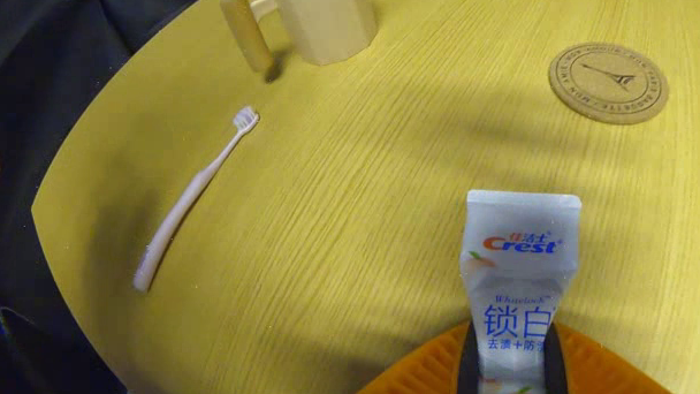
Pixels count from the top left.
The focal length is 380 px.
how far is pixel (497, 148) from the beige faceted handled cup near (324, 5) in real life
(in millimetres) 181mm
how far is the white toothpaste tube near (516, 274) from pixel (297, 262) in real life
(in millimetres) 136mm
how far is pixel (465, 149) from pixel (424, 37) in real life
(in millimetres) 142mm
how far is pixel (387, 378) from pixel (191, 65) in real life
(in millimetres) 438mm
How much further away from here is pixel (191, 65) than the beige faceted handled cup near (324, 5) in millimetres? 155mm
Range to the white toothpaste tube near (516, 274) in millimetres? 117mm
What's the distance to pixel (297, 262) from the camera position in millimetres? 219mm
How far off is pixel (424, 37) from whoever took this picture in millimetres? 288mm
